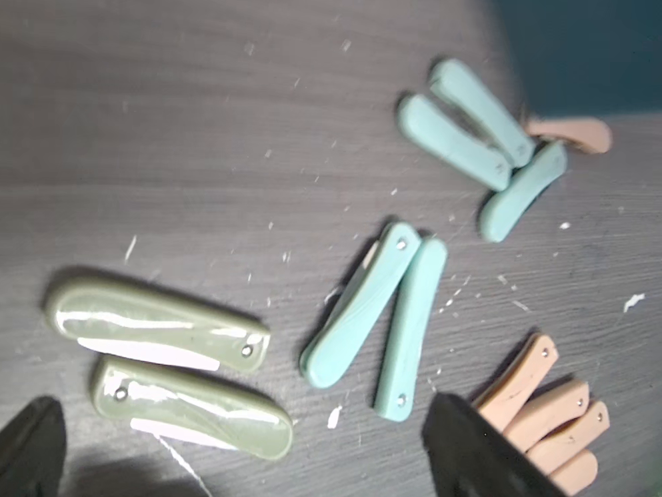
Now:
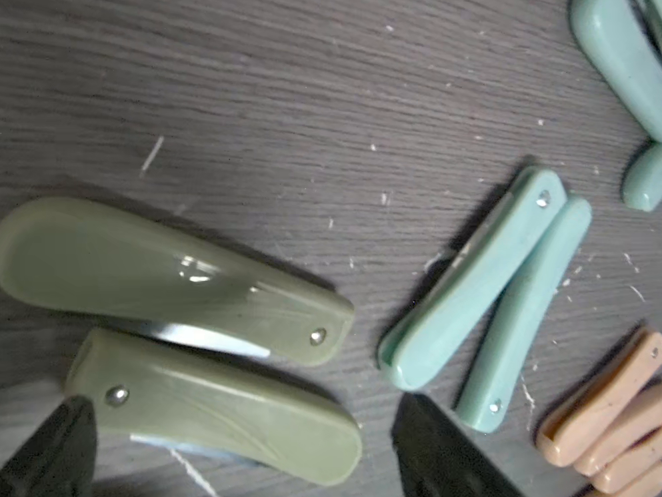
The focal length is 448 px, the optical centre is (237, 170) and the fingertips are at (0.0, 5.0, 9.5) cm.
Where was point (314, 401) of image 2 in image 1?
[253, 398]
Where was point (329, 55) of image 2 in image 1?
[231, 177]
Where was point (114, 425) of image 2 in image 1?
[120, 415]
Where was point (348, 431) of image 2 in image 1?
[281, 420]
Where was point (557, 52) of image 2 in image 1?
[395, 145]
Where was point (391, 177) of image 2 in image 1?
[287, 243]
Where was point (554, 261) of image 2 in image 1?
[422, 287]
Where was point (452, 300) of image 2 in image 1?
[343, 321]
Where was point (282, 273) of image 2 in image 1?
[220, 312]
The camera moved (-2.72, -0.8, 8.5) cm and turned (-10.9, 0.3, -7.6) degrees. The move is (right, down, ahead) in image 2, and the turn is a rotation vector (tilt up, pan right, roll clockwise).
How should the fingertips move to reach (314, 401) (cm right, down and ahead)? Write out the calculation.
Same point in image 1: (253, 398)
Lens distortion: small
With the camera's turn undone = (253, 398) rotated by (10.9, -0.3, 7.6) degrees = (227, 299)
Parallax in y = 299 − 401 = -102 px
Pixels from centre = 299 − 170 = 129 px
Depth = (focal length × move down − pixels from centre × move ahead) ÷ parallax = (448 × (-0.8) − 129 × 8.5) ÷ (-102) = (-358.4 − 1096.5) ÷ (-102) = -1454.9 ÷ (-102) = 14.3 cm
Right of the camera ≈ 2.5 cm
Down from the camera ≈ 6.9 cm
Offset = (right, down, depth) − fingertips = (2.5, 6.9, 14.3) − (0.0, 5.0, 9.5) = (2.5, 1.9, 4.8) cm
Would closing now pinch that exact spot? no
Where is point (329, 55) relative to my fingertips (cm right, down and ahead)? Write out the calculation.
Same point in image 1: (231, 177)
Lens distortion: small
With the camera's turn undone = (231, 177) rotated by (10.9, -0.3, 7.6) degrees = (233, 90)
Parallax in x = 233 − 329 = -96 px
Pixels from centre = 233 − 237 = -4 px
Depth = (focal length × move right − pixels from centre × move ahead) ÷ parallax = (448 × (-2.72) − (-4) × 8.5) ÷ (-96) = (-1218.56 − (-34)) ÷ (-96) = -1184.56 ÷ (-96) = 12.3 cm
Right of the camera ≈ 2.5 cm
Down from the camera ≈ -3.0 cm
Offset = (right, down, depth) − fingertips = (2.5, -3.0, 12.3) − (0.0, 5.0, 9.5) = (2.5, -8.0, 2.8) cm
Would closing now pinch that exact spot? no
